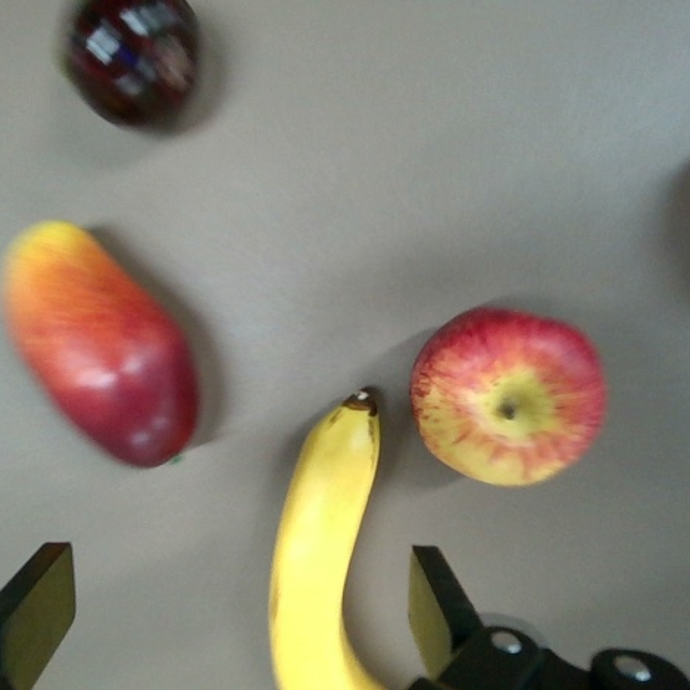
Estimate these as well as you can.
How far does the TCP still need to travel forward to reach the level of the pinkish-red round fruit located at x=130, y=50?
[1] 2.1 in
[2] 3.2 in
[2]
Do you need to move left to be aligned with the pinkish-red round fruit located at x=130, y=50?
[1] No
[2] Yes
[2]
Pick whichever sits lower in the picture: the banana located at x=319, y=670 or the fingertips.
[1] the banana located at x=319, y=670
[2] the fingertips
[1]
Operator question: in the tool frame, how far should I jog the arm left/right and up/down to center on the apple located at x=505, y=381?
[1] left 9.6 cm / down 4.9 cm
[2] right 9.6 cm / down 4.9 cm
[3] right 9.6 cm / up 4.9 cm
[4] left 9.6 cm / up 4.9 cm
[3]
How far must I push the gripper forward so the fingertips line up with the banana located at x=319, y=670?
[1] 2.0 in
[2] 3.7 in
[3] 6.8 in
[2]
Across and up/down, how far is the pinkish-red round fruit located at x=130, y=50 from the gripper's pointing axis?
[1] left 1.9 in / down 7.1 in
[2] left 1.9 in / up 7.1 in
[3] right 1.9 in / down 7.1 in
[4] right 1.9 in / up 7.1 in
[2]
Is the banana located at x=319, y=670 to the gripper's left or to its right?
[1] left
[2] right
[2]
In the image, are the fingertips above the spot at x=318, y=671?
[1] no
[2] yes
[2]
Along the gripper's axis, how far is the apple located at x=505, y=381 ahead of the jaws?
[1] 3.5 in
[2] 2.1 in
[2]
